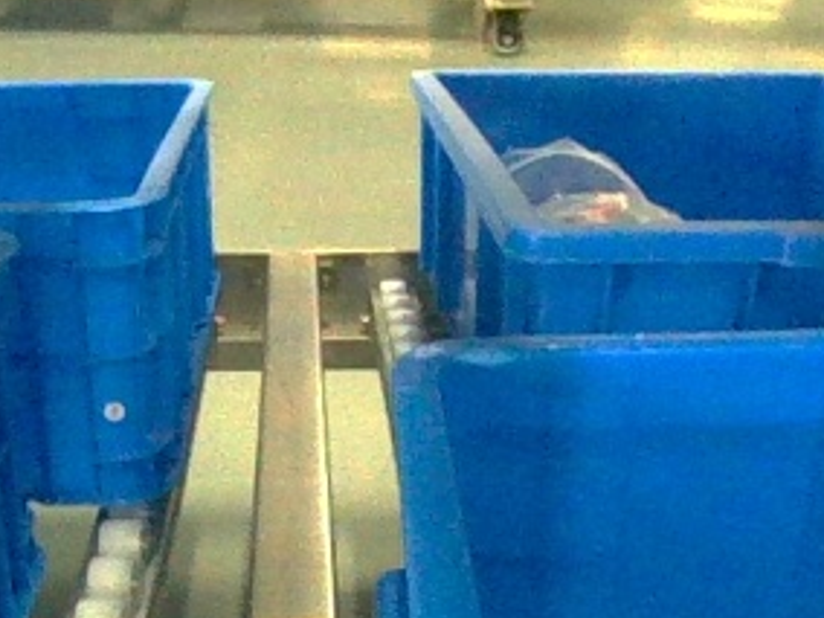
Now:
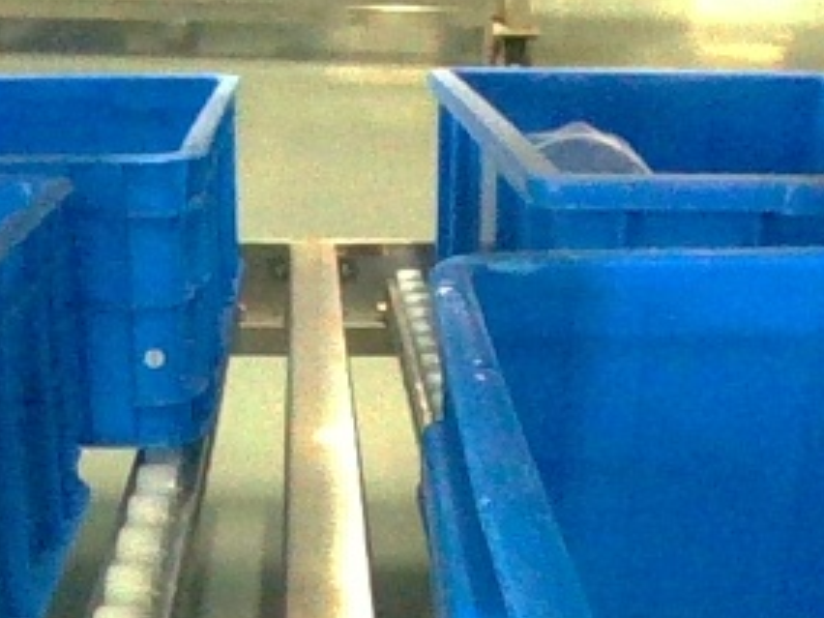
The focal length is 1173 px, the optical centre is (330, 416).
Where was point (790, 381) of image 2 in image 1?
[786, 474]
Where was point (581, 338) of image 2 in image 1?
[559, 433]
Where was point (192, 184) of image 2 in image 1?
[151, 227]
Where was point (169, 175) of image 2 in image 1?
[125, 221]
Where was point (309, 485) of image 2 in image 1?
[276, 536]
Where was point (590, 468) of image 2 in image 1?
[570, 567]
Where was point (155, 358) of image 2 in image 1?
[115, 411]
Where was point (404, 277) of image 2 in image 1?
[388, 289]
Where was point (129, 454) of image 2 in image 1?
[89, 511]
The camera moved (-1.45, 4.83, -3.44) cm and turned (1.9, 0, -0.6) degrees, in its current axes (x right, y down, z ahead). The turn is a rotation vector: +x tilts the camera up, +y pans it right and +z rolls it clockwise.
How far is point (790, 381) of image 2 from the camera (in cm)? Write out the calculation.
Same point in image 1: (786, 474)
Lens distortion: small
With the camera's turn undone = (786, 474) rotated by (-1.9, 0, 0.6) degrees = (786, 518)
Disparity in y = 518 - 381 = 137 px
Pixels from centre = 518 - 416 = 102 px
Depth = (focal length · move down - pixels from centre · move ahead) / disparity = (1173 · 4.83 - 102 · (-3.44)) / 137 = (5665.59 - (-350.88)) / 137 = 6016.47 / 137 = 43.9 cm
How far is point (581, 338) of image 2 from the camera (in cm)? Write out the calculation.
Same point in image 1: (559, 433)
Lens distortion: small
With the camera's turn undone = (559, 433) rotated by (-1.9, 0, 0.6) degrees = (559, 474)
Disparity in y = 474 - 338 = 136 px
Pixels from centre = 474 - 416 = 58 px
Depth = (focal length · move down - pixels from centre · move ahead) / disparity = (1173 · 4.83 - 58 · (-3.44)) / 136 = (5665.59 - (-199.52)) / 136 = 5865.11 / 136 = 43.1 cm
